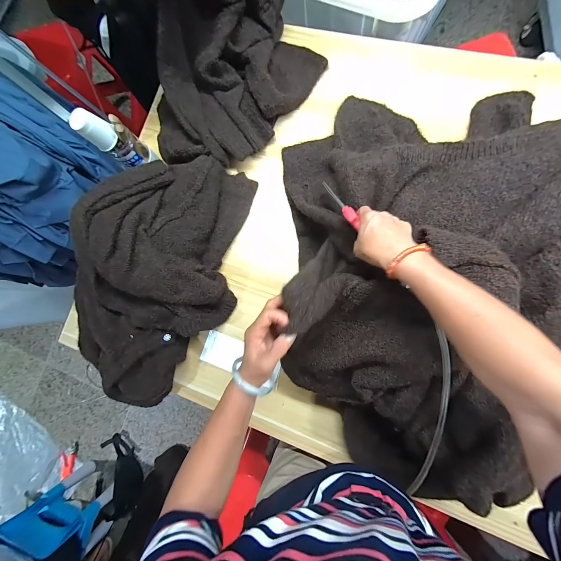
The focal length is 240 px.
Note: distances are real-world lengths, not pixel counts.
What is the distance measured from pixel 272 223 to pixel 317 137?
0.795 ft

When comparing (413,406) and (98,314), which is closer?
(413,406)

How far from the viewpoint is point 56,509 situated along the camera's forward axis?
3.481 ft

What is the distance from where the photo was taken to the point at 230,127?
572 mm

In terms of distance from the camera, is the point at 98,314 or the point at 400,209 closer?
the point at 400,209

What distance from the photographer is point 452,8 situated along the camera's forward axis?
1286 millimetres

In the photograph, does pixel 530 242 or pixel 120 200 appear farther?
pixel 120 200

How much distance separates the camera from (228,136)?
569mm

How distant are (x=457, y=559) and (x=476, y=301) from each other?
0.800ft

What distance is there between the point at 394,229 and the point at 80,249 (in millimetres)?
628

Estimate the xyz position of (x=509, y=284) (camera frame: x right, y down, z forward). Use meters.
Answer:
(0.289, 0.005, 0.302)

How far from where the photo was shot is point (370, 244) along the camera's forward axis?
0.34 metres

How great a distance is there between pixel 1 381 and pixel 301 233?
188.2 centimetres

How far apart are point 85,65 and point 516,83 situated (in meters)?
1.55

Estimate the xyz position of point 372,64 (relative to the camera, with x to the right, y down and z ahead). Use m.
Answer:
(0.225, -0.528, 0.586)

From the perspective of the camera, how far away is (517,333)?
23.0cm

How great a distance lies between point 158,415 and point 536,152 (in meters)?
1.64

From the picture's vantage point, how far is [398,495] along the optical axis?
14.01 inches

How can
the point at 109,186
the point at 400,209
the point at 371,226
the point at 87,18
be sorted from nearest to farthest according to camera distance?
the point at 371,226
the point at 400,209
the point at 109,186
the point at 87,18

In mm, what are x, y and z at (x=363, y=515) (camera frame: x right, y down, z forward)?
(97, 276, 282)

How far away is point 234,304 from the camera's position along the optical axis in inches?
22.55

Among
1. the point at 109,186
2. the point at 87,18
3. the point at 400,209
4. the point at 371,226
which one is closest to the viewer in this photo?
the point at 371,226

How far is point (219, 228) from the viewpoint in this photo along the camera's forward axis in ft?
1.89
